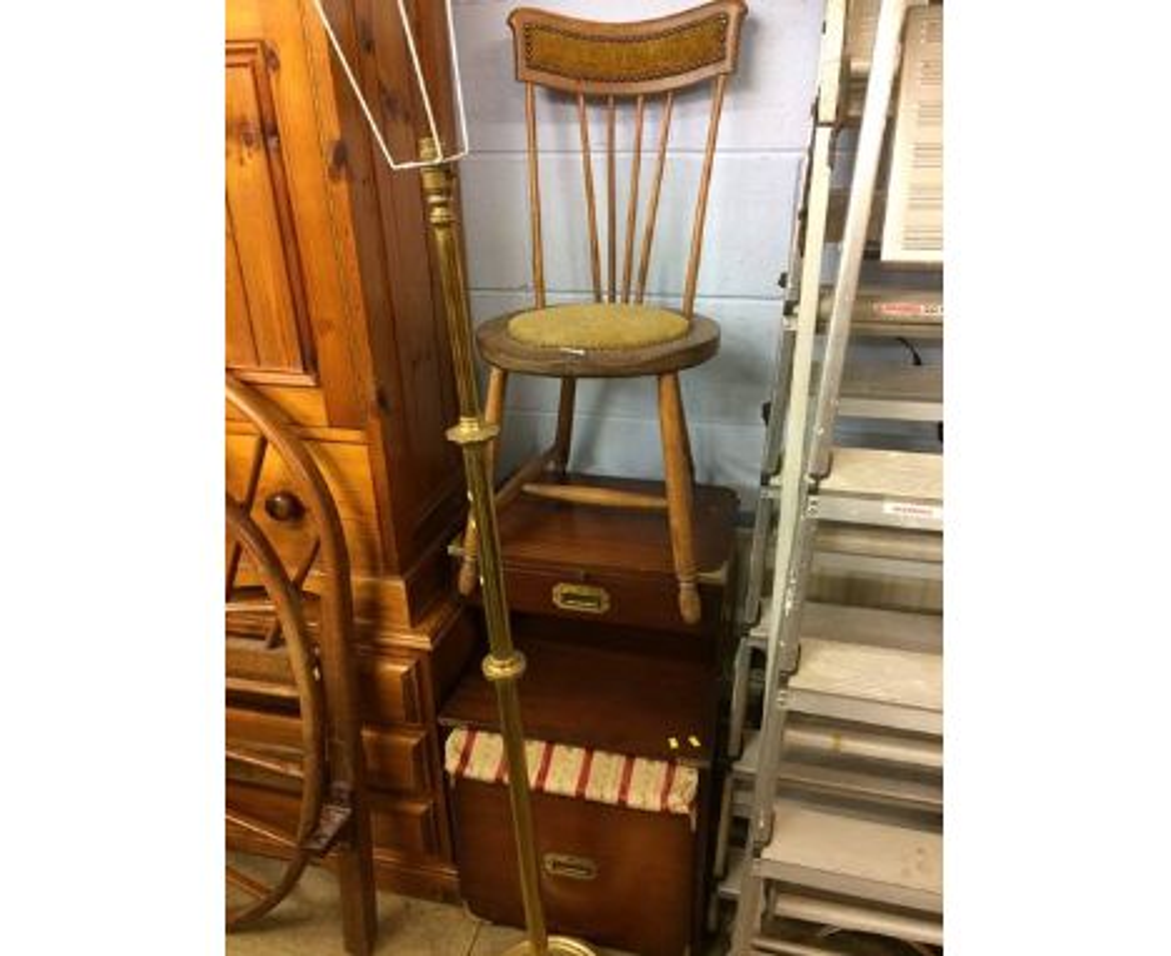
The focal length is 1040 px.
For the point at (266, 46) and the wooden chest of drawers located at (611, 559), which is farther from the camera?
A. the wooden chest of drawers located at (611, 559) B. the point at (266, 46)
A

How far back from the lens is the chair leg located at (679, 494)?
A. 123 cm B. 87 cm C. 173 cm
C

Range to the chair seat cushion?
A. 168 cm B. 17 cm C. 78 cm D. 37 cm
A

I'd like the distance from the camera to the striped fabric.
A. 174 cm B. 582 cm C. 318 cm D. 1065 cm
A

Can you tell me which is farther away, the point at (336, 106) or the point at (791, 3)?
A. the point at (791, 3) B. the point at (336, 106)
A

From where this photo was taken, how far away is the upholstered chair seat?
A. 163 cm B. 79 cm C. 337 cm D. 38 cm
A

